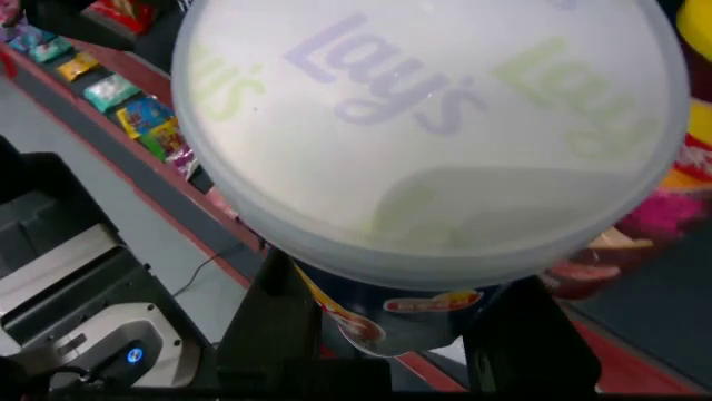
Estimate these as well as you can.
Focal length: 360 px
How far away from the viewer does the point at (147, 124) sit?
[1] 170 cm
[2] 286 cm
[3] 60 cm
[4] 101 cm
Answer:
[4]
How much greater is the camera distance to the point at (118, 154) than to the point at (685, 374)?
[1] 125 cm
[2] 233 cm
[3] 67 cm
Answer:
[1]
Checking: how far is the point at (196, 282) from my camera right now?
[1] 64 cm
[2] 32 cm
[3] 17 cm
[4] 125 cm
Answer:
[4]
